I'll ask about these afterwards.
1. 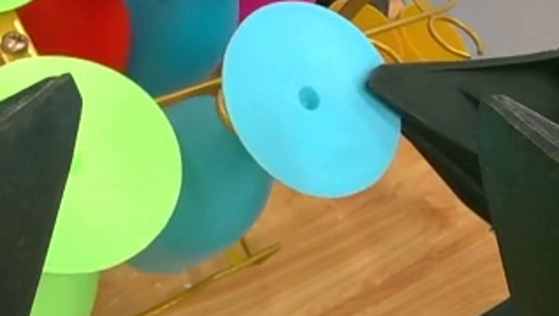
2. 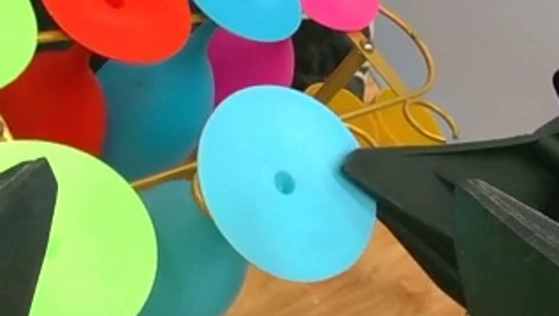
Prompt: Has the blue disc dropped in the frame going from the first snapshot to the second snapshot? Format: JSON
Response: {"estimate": "yes"}

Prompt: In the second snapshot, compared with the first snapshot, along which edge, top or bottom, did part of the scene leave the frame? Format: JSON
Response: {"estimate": "bottom"}

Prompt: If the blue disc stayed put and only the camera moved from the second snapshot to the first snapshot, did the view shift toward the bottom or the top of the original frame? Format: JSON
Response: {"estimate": "the bottom"}

